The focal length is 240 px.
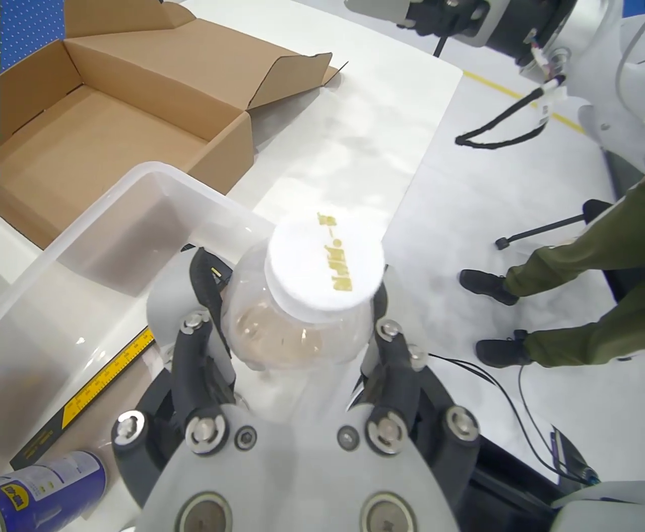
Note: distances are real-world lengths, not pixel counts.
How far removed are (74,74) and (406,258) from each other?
1.171 m

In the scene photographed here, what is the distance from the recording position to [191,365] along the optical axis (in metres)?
0.076

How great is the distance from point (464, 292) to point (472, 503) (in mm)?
795

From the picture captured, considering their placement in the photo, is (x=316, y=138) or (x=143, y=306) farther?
(x=316, y=138)

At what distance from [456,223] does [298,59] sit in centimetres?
125.1

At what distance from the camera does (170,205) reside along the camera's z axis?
203 millimetres

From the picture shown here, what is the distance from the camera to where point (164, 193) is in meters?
0.189

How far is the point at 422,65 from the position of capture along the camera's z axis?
453 millimetres

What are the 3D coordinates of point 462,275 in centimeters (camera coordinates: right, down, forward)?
(72.3, 3.0, 108.3)

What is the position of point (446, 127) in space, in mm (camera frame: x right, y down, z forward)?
(943, -941, 1549)

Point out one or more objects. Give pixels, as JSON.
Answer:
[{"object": "white cap", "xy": [325, 264]}, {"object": "can", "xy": [50, 486]}]

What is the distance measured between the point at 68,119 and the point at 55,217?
169 millimetres

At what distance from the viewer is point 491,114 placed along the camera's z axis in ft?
5.539

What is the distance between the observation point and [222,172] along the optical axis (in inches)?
10.11

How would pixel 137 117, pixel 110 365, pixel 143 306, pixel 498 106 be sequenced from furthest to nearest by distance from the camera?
pixel 498 106 → pixel 137 117 → pixel 143 306 → pixel 110 365

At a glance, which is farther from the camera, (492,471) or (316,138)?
(492,471)

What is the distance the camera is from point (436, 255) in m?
1.142

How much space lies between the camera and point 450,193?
131.0 centimetres
